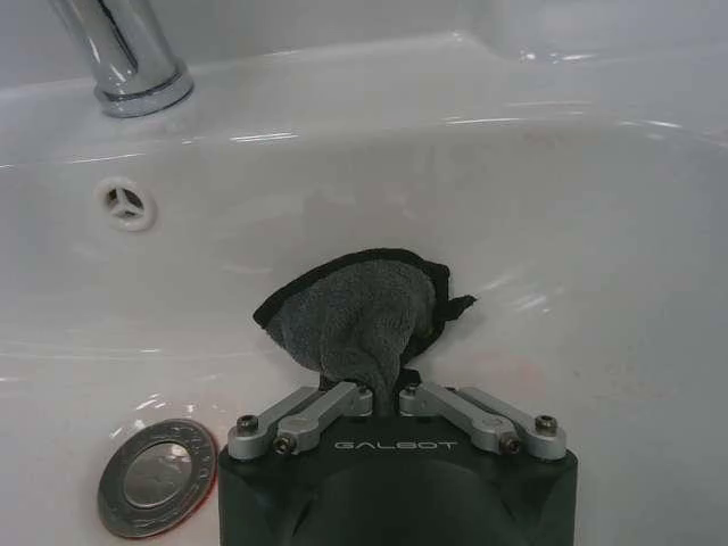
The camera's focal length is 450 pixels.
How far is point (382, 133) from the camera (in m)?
0.20
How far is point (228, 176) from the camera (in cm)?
21.8
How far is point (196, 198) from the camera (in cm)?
22.3
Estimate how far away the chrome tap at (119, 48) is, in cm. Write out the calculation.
Physical size ≈ 4.2 cm
Endpoints: (88, 64), (161, 28)
Size in the image = √((161 - 88)² + (64 - 28)²) = 81 px
Depth = focal length · physical size / size in the image = 450 · 4.2 / 81 = 23.3 cm
